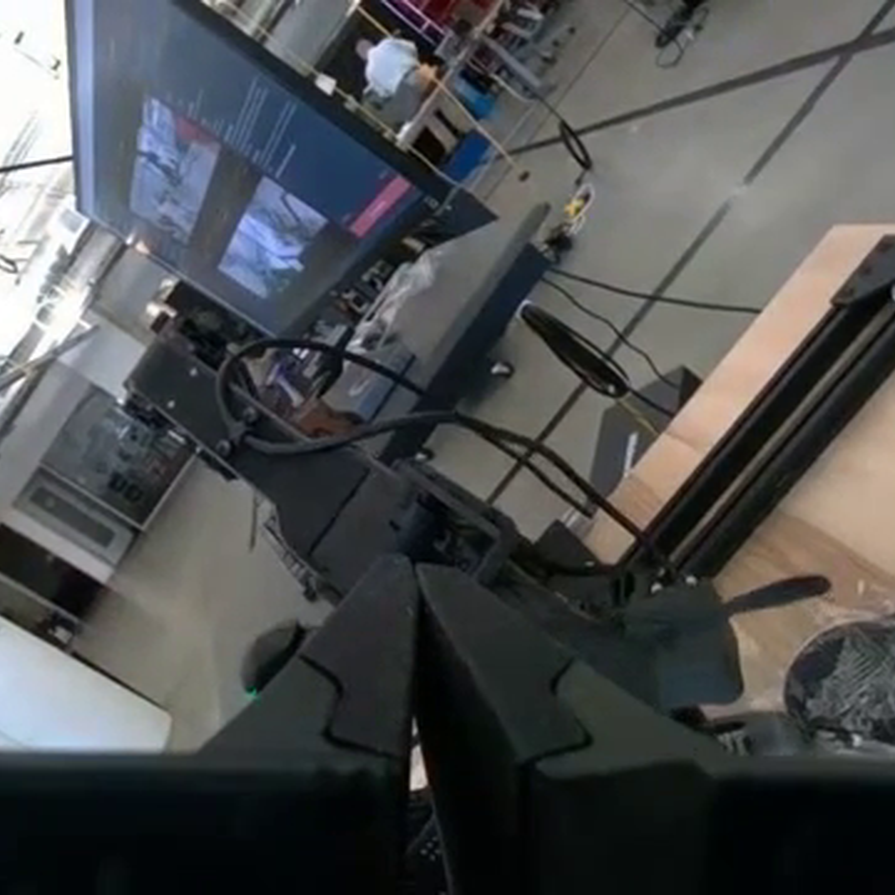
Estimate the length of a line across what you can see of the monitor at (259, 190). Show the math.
Actual span ~ 41.0 cm
Edges: (73, 59), (365, 265)
Apparent span = sqrt((365 - 73)**2 + (265 - 59)**2) = 357 px
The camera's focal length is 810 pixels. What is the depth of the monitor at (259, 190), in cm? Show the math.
Depth = focal length * actual span / apparent span = 810 * 41.0 / 357 = 93.0 cm
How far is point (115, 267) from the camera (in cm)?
466.3
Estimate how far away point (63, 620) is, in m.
4.631
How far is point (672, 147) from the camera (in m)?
3.451
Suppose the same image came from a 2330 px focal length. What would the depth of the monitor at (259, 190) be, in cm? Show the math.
Depth = focal length * actual span / apparent span = 2330 * 41.0 / 357 = 267.6 cm
